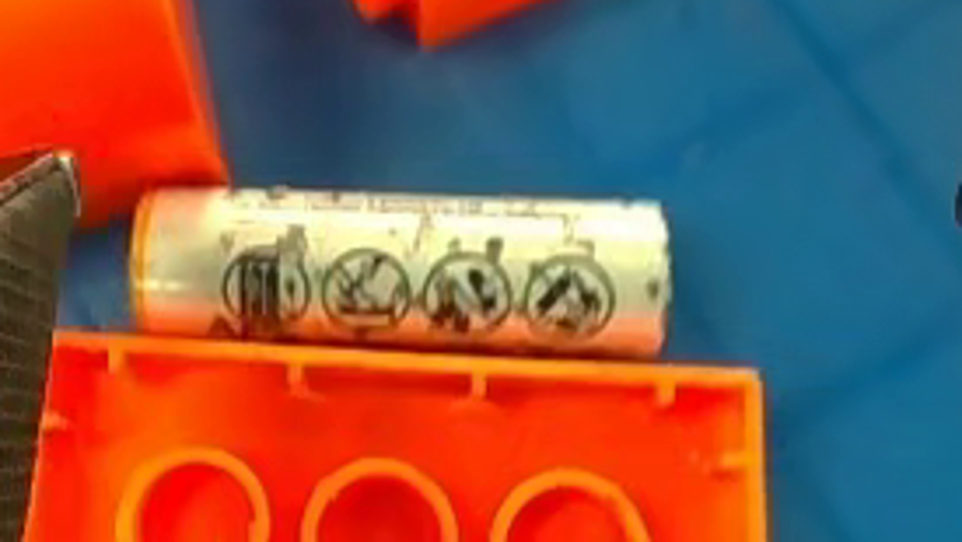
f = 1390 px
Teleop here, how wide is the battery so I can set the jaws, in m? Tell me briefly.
Around 0.013 metres, I'd say.

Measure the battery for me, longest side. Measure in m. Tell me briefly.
Looks like 0.049 metres.

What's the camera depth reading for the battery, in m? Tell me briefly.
Approximately 0.127 metres.

